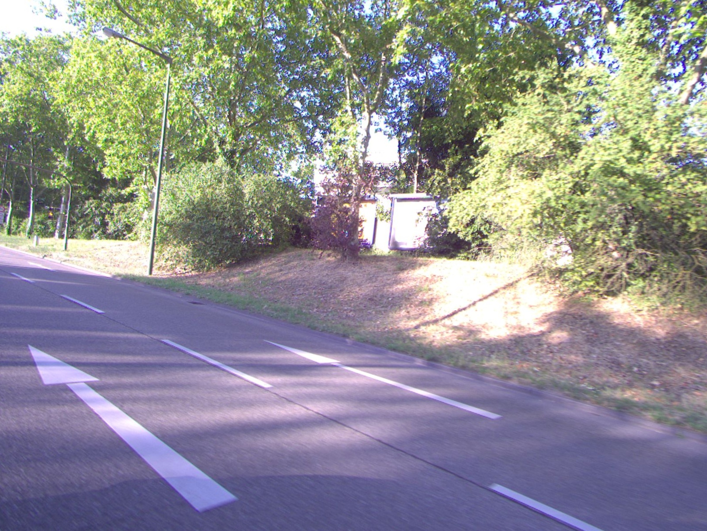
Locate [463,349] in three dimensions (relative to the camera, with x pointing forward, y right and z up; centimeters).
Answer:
(941, 240, -178)

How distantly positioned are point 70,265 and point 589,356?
25.1m

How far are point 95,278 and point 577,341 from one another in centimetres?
1820

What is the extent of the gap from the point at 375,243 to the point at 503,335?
49.0ft

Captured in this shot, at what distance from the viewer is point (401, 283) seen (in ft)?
49.5

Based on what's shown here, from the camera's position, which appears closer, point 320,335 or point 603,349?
point 603,349

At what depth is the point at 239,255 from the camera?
20963mm

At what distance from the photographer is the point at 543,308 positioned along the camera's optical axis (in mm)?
11237

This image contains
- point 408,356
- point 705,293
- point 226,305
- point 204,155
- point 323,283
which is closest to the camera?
point 408,356

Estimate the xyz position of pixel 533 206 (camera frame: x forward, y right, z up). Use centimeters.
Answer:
(872, 365, 114)

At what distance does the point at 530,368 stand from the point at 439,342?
2355mm

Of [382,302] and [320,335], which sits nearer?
[320,335]

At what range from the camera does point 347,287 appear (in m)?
15.7

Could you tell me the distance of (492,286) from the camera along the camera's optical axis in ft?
43.2

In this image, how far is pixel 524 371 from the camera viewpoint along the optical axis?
7.91 meters

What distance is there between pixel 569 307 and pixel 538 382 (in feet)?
14.6

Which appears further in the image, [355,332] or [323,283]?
[323,283]

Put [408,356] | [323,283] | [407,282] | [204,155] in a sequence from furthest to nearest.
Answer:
[204,155]
[323,283]
[407,282]
[408,356]

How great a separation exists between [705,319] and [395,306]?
7.66 meters

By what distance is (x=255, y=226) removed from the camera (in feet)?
69.3

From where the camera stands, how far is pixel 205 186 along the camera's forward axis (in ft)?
69.4

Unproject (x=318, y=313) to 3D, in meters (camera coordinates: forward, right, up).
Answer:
(13.03, -1.03, -1.37)

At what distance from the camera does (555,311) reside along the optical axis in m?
10.9
